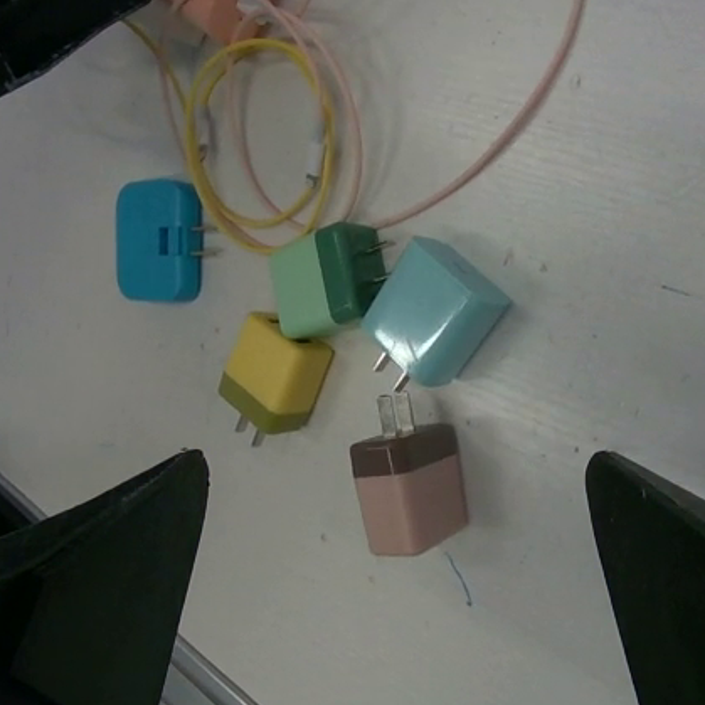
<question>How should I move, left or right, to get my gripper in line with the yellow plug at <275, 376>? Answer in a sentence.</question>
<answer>The side of the gripper that the yellow plug at <275, 376> is on is the left.</answer>
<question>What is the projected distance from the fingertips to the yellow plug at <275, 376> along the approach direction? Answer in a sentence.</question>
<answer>In the gripper's forward direction, the gap from the tips to the yellow plug at <275, 376> measures 108 mm.</answer>
